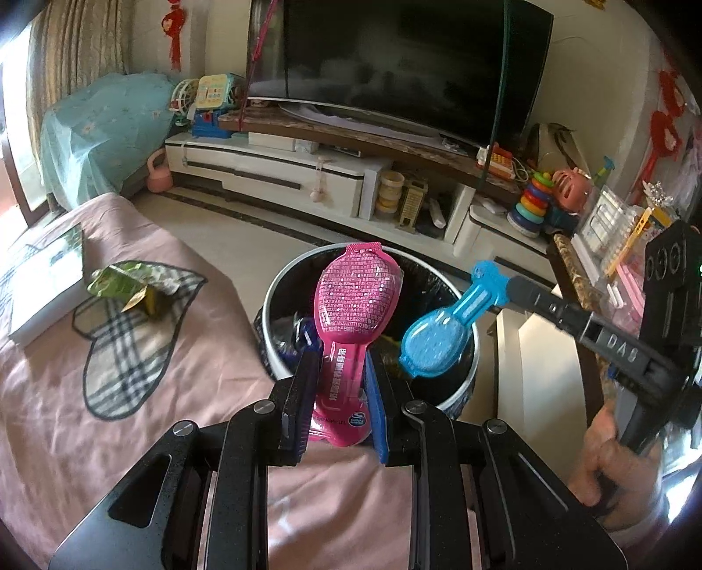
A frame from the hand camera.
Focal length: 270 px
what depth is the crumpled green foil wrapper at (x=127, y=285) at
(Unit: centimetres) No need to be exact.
22
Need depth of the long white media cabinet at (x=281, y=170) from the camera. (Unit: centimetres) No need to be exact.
101
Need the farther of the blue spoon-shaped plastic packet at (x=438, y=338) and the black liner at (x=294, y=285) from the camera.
black liner
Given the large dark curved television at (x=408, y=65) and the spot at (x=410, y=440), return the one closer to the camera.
spot at (x=410, y=440)
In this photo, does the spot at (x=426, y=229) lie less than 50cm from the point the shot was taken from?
nope
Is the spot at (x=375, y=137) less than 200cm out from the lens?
yep
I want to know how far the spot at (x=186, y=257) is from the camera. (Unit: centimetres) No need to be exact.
30
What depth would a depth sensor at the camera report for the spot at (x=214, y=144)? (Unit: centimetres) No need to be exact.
105
